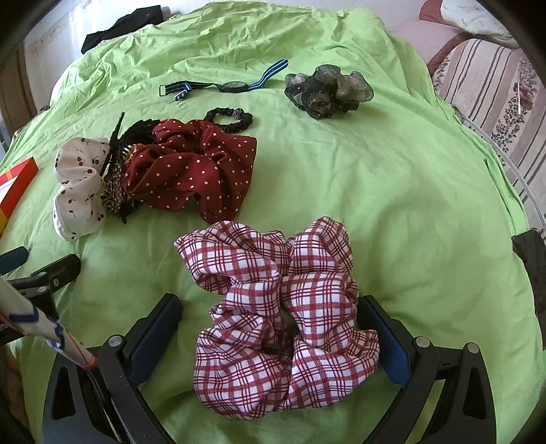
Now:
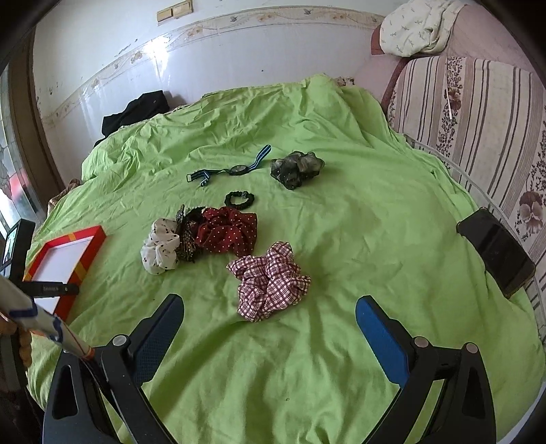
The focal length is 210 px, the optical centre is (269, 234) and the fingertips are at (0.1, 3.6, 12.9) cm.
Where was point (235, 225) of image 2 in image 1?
[210, 156]
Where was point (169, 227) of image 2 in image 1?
[89, 155]
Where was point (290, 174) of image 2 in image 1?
[321, 92]
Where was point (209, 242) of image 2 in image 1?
[147, 187]
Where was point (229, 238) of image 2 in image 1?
[191, 181]
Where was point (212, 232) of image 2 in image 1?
[155, 165]
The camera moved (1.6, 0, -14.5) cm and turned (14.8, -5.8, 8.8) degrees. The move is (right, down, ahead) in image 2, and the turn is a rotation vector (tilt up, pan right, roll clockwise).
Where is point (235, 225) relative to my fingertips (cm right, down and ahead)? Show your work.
In image 1: (210, 156)
Lens distortion: small
With the camera's turn undone = (210, 156) rotated by (-14.8, 5.8, -8.8) degrees = (229, 222)
Disparity in x = 229 − 235 = -6 px, too small to triangulate
Depth by eye ≈ 27.4 cm
Right of the camera = (x − centre x) × depth / focal length = (235 − 269) × 27.4 / 210 = -4.4 cm
Down from the camera = (y − centre y) × depth / focal length = (225 − 234) × 27.4 / 210 = -1.2 cm
Offset = (right, down, depth) − fingertips = (-4.4, -1.2, 27.4) − (0.1, 3.6, 12.9) = (-4.5, -4.8, 14.5) cm
Is that point where the fingertips would close? no
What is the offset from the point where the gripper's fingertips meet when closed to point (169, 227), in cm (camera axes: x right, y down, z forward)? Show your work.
In image 1: (89, 155)
Lens distortion: too large to triangulate
Depth by eye ≈ 26.2 cm
Right of the camera ≈ -13.6 cm
Down from the camera ≈ -0.9 cm
Offset = (right, down, depth) − fingertips = (-13.6, -0.9, 26.2) − (0.1, 3.6, 12.9) = (-13.7, -4.5, 13.3) cm
Is that point where the fingertips would close? no
